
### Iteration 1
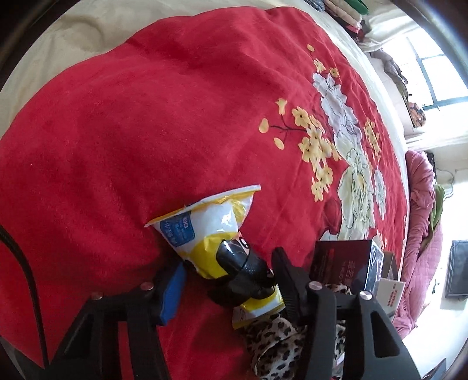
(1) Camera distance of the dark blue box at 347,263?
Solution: 14.5 centimeters or so.
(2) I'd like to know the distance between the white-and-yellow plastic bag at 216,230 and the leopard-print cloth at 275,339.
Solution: Best guess: 7.9 centimeters.

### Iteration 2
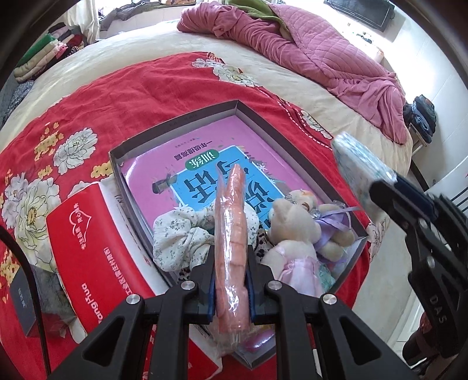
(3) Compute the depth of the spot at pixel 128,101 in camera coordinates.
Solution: The camera is 28.8 centimeters from the spot at pixel 128,101.
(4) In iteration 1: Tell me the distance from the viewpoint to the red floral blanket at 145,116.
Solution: The depth is 9.1 centimeters.
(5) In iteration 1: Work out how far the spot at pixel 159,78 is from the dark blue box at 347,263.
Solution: Close to 22.8 centimeters.
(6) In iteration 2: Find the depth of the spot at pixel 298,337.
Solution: Maybe 4.7 centimeters.
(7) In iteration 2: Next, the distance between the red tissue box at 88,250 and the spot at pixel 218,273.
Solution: approx 9.9 centimeters
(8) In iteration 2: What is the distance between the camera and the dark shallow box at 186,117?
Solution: The depth is 24.4 centimeters.
